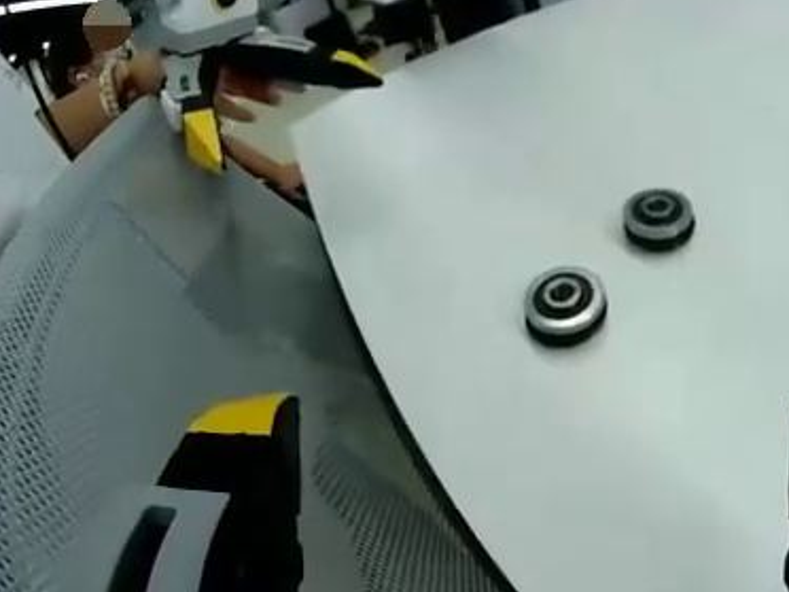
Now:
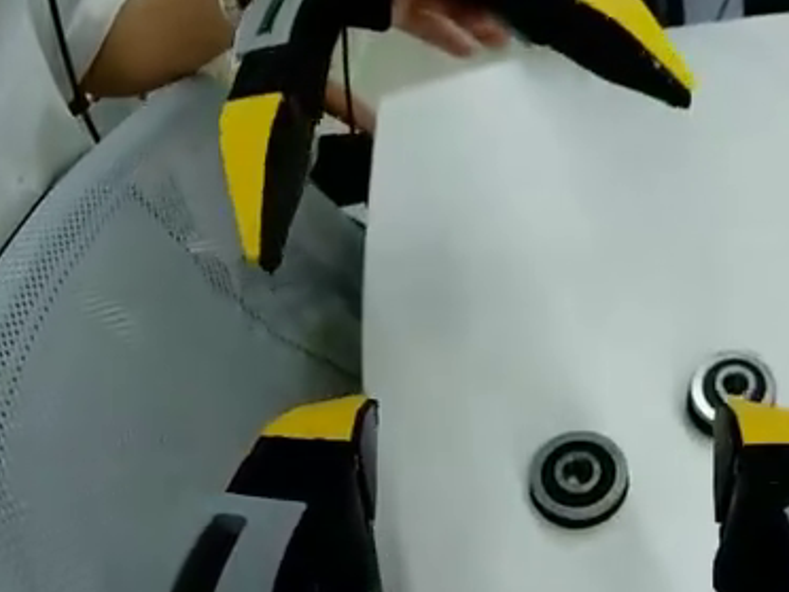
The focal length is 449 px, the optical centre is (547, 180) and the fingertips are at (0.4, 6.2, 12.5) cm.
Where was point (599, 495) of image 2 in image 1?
[584, 304]
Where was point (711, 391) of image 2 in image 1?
[640, 213]
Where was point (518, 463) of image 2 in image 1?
[509, 319]
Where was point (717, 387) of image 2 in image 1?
[643, 209]
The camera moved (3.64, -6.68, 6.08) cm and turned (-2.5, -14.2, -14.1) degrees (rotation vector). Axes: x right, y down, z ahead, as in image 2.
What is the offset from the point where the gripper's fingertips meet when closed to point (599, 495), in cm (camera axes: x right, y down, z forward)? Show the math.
Match in image 1: (584, 304)
Lens distortion: too large to triangulate
Depth by eye ~ 15.0 cm
Right of the camera ~ 2.1 cm
Down from the camera ~ 12.8 cm
From the fingertips = (right, down, depth) - fingertips = (2.1, 12.8, 15.0) - (0.4, 6.2, 12.5) = (1.7, 6.6, 2.5) cm
Would closing now pinch that exact spot? no
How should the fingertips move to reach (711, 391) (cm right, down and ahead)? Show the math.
Match in image 1: (640, 213)
Lens distortion: too large to triangulate
Depth by eye ~ 18.0 cm
Right of the camera ~ 7.5 cm
Down from the camera ~ 9.7 cm
From the fingertips = (right, down, depth) - fingertips = (7.5, 9.7, 18.0) - (0.4, 6.2, 12.5) = (7.1, 3.5, 5.5) cm
Would closing now pinch that exact spot? no
